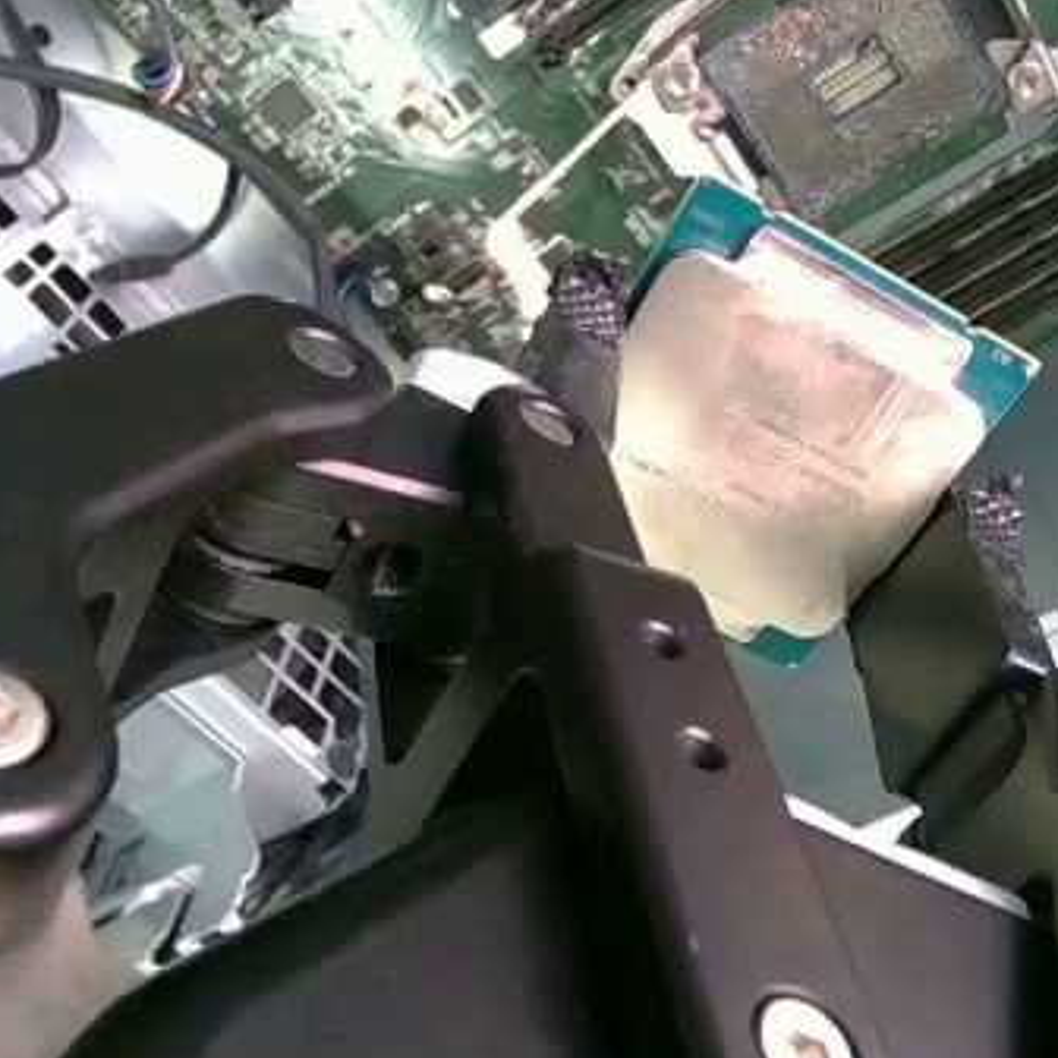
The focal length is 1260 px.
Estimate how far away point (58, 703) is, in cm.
6.4
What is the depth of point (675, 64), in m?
0.30
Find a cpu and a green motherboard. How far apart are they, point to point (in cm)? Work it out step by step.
Cpu: at (832, 461), depth: about 14.6 cm
Green motherboard: at (300, 23), depth: about 30.1 cm
Gap across the image: about 15.8 cm
Depth gap = 30.1 - 14.6 = 15.5 cm
Total distance = sqrt(gap across the image^2 + depth gap^2) = sqrt(15.8^2 + 15.5^2) = 22.1 cm
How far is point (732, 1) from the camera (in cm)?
29.2
